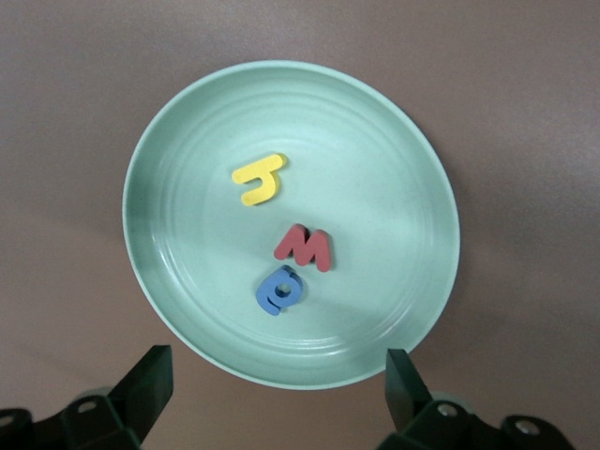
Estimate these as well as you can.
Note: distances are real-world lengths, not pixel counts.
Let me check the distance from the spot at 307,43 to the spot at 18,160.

227 mm.

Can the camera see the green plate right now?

Yes.

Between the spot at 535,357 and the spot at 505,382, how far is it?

26 mm.

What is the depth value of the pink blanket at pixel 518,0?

There isn't a pink blanket in this view.

